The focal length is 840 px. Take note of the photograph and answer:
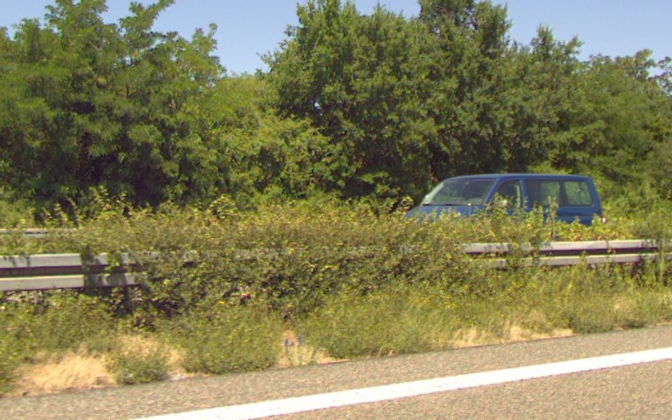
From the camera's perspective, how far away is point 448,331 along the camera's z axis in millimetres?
8366

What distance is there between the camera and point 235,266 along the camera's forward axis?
841 cm

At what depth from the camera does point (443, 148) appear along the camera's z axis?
1728 inches

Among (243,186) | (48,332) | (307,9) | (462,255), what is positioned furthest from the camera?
(307,9)

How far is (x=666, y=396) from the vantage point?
6564mm

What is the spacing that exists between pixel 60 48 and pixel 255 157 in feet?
36.9

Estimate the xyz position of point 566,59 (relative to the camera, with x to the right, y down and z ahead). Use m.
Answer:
(13.49, -8.69, 53.03)

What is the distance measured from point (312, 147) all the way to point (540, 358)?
33.0m

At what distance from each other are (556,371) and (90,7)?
31.5 meters

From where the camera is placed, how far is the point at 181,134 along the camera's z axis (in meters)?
33.4

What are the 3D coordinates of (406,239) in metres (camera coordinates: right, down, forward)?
(0.78, 0.32, 9.99)

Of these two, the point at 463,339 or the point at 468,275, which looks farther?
the point at 468,275

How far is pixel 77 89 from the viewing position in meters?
30.3

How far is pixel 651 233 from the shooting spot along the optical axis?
13158 millimetres

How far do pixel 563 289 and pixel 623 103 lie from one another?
43.4 meters

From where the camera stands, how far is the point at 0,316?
6.81 meters

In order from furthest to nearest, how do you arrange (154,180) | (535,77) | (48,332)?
(535,77)
(154,180)
(48,332)

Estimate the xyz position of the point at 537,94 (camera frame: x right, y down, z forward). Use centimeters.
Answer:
(1032, -585, 4622)

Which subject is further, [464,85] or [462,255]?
[464,85]

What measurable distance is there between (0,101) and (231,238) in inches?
992

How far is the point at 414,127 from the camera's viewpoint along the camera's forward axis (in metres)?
41.5

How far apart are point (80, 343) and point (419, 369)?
2.80 meters

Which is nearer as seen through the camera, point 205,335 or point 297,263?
point 205,335
